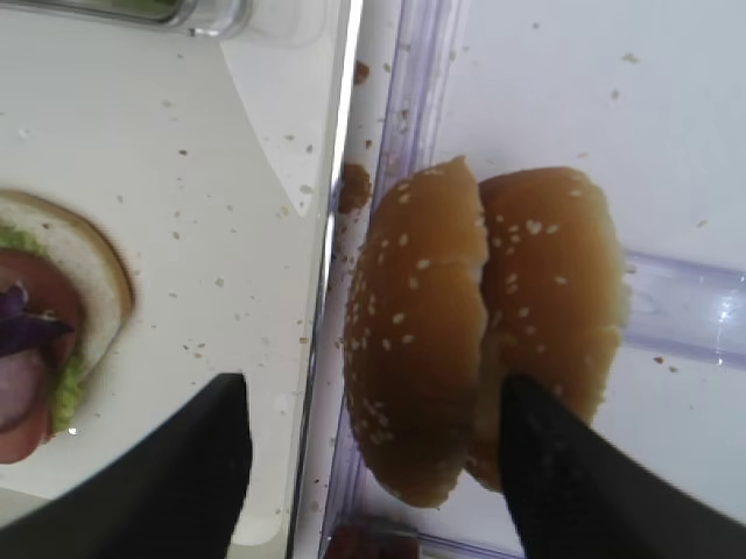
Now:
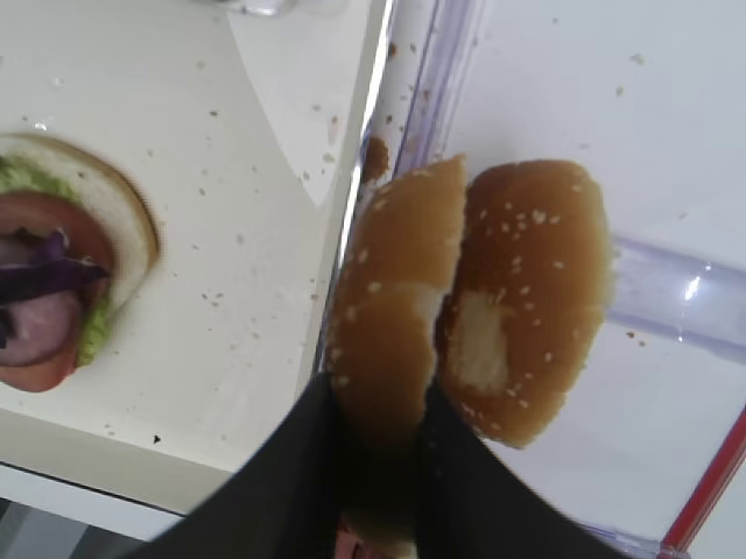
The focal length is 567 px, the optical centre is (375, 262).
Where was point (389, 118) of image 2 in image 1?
[369, 142]
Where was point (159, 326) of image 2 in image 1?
[139, 384]
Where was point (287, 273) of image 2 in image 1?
[272, 316]
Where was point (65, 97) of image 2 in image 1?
[29, 145]
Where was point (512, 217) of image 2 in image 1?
[504, 230]
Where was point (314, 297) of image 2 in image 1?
[302, 340]
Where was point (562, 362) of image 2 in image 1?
[575, 395]
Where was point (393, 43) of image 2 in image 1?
[363, 63]
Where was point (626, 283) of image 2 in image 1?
[644, 304]
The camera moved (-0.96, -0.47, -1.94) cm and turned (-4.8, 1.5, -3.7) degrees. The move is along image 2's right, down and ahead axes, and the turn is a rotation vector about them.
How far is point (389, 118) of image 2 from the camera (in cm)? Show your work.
Same point in image 1: (369, 142)
Lens distortion: small
Without the rotation = (369, 142) rotated by (4.8, -1.5, 3.7) degrees = (363, 91)
Parallax in y = 91 − 118 = -27 px
Pixels from centre = 91 − 262 = -171 px
Depth = (focal length × move down − pixels from centre × move ahead) ÷ parallax = (567 × (-0.47) − (-171) × (-1.94)) ÷ (-27) = (-266.49 − 331.74) ÷ (-27) = -598.23 ÷ (-27) = 22.2 cm
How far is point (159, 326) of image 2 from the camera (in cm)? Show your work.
Same point in image 1: (139, 384)
Lens distortion: small
Without the rotation = (139, 384) rotated by (4.8, -1.5, 3.7) degrees = (119, 320)
Parallax in x = 119 − 159 = -40 px
Pixels from centre = 119 − 375 = -256 px
Depth = (focal length × move right − pixels from centre × move ahead) ÷ parallax = (567 × (-0.96) − (-256) × (-1.94)) ÷ (-40) = (-544.32 − 496.64) ÷ (-40) = -1040.96 ÷ (-40) = 26.0 cm
